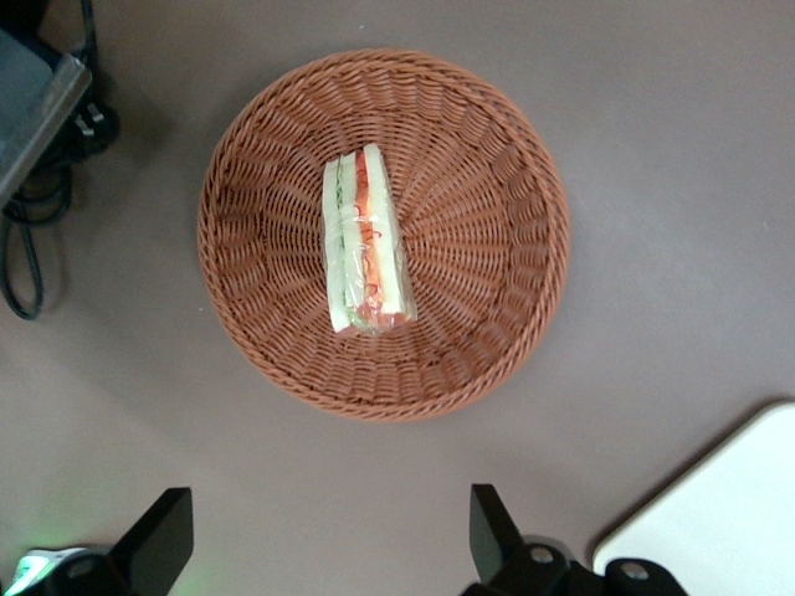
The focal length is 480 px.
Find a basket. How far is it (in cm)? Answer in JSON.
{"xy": [497, 186], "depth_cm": 39.8}
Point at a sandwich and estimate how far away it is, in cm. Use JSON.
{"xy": [364, 242], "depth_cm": 33.0}
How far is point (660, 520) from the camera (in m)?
0.48
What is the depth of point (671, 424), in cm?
45.2
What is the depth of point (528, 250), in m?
0.39
